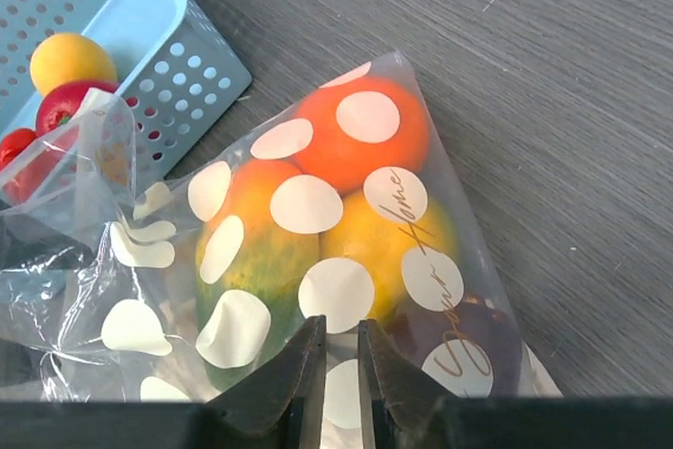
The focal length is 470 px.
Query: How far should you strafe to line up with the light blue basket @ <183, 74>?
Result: It comes to 103 millimeters to the left.
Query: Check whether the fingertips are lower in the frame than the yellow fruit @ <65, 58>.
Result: Yes.
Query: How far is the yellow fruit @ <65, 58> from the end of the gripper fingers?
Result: The yellow fruit @ <65, 58> is 335 millimeters away.
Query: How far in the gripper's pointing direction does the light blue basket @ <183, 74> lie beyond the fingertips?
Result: Roughly 205 millimeters.
